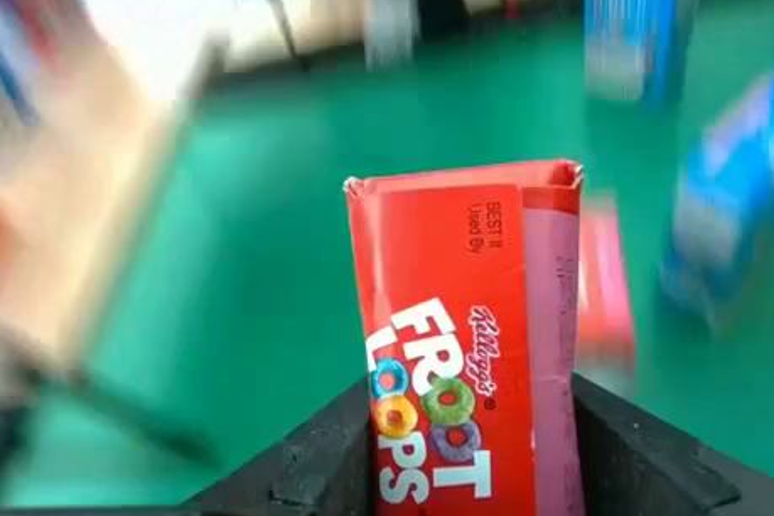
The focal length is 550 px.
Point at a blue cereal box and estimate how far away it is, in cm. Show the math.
Location: (638, 22)
Opposite edges: (585, 48), (685, 48)
Span in the image = 685 - 585 = 100 px
True span ≈ 7.7 cm
Depth = focal length * true span / span in the image = 550 * 7.7 / 100 = 42.4 cm
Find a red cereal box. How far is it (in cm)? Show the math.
Location: (464, 235)
Opposite edges: (372, 385), (569, 379)
Span in the image = sqrt((569 - 372)^2 + (385 - 379)^2) = 197 px
True span ≈ 3.0 cm
Depth = focal length * true span / span in the image = 550 * 3.0 / 197 = 8.4 cm
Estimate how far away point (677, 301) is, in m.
0.347
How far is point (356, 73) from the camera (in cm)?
58.1
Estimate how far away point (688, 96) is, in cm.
45.2
